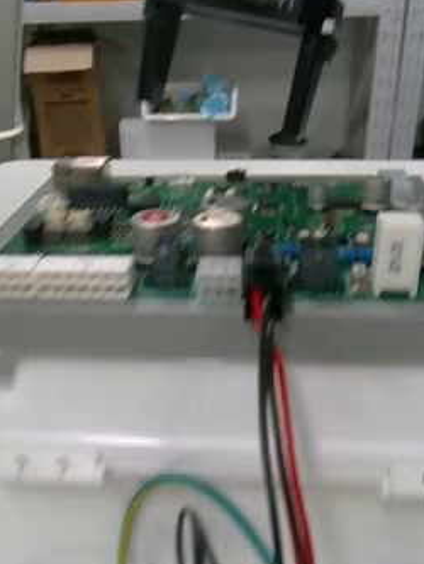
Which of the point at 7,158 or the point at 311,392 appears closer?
the point at 311,392

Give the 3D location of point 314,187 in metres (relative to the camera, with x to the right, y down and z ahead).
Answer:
(0.048, -0.044, 0.321)

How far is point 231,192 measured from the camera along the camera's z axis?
315 mm

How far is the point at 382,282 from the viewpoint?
0.22 m

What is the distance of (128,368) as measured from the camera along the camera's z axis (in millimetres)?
233

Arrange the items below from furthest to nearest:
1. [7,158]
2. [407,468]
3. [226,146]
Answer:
[226,146] → [7,158] → [407,468]

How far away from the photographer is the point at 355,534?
254mm

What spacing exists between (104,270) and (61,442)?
68mm

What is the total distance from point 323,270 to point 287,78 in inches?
108.47

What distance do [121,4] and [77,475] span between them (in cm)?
238.2

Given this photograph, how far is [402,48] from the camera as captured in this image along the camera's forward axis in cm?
240.4

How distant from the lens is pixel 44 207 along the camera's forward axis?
12.13 inches

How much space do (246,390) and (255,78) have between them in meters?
2.74

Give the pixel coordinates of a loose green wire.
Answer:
(224, 503)

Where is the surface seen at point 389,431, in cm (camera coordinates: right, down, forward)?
(6.2, 5.2, 22.9)

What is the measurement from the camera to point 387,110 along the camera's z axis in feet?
8.16

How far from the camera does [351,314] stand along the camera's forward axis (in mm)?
210

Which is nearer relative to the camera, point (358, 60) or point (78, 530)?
point (78, 530)
